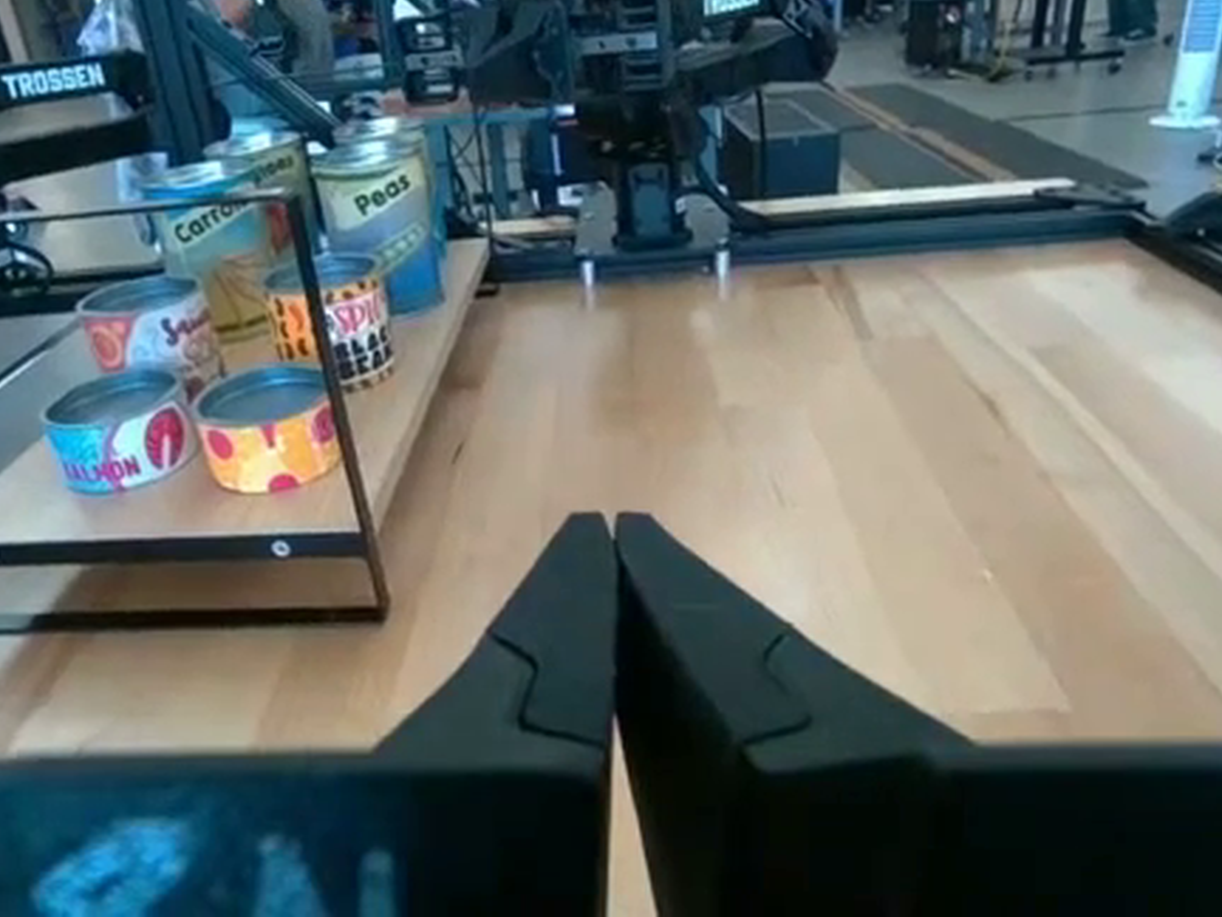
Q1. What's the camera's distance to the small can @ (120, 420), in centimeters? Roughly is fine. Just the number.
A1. 41

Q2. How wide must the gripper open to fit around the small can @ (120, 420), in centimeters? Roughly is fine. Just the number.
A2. 6

